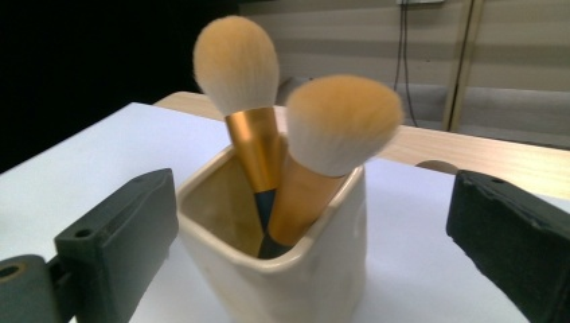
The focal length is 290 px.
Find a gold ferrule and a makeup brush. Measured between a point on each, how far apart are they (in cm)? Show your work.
Gold ferrule: pixel (252, 124), depth ≈ 15.8 cm
Makeup brush: pixel (340, 131), depth ≈ 10.1 cm
Difference in the image plane ≈ 3.8 cm
Depth difference = 15.8 - 10.1 = 5.7 cm
Straight-line distance = √(difference in the image plane² + depth difference²) = √(3.8² + 5.7²) = 6.9 cm
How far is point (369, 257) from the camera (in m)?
0.222
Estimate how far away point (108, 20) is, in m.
1.214
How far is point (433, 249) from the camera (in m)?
0.217
